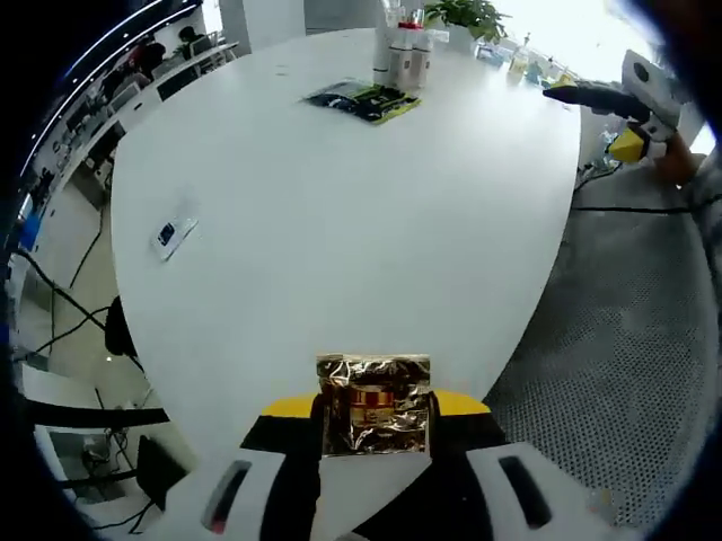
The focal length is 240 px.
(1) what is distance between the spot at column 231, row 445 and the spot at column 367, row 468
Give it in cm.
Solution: I get 10.3 cm.
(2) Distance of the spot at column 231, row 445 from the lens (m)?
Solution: Maybe 0.127 m.
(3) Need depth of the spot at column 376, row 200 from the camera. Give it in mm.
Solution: The depth is 204 mm.
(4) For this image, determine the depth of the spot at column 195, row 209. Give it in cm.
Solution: I'd estimate 19.9 cm.
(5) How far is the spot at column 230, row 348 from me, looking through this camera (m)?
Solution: About 0.154 m from the camera.
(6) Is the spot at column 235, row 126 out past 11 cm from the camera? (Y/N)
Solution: Y.
